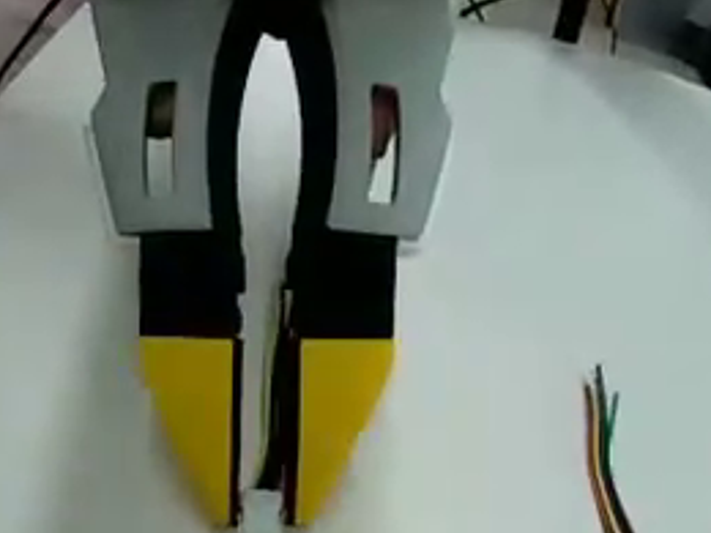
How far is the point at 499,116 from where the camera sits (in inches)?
14.21

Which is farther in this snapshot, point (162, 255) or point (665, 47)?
point (665, 47)

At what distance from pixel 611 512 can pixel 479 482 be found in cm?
4.4

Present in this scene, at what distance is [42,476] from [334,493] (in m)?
0.081

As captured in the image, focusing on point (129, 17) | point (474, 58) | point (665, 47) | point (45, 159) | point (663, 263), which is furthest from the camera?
point (665, 47)

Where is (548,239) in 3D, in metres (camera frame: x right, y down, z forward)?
(0.090, -0.015, 0.260)

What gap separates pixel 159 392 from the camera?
4.62 inches

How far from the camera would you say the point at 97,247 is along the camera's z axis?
20.5cm

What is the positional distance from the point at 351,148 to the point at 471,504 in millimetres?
100

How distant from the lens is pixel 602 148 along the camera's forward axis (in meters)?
0.361

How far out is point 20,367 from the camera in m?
0.157

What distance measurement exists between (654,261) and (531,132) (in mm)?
122

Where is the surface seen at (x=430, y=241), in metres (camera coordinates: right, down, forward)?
(0.031, -0.011, 0.240)

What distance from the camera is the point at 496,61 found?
456 millimetres

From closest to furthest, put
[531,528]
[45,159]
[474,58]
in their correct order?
1. [531,528]
2. [45,159]
3. [474,58]

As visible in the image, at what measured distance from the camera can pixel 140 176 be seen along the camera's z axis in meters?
0.116

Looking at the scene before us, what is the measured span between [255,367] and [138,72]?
96 mm

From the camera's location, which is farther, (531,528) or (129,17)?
(531,528)

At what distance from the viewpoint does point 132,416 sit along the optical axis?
0.152 m

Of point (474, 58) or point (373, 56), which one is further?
point (474, 58)

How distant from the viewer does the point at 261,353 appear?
178 mm

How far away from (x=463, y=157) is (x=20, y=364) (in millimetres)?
236

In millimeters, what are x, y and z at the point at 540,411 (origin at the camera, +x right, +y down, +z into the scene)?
(62, 45, 181)
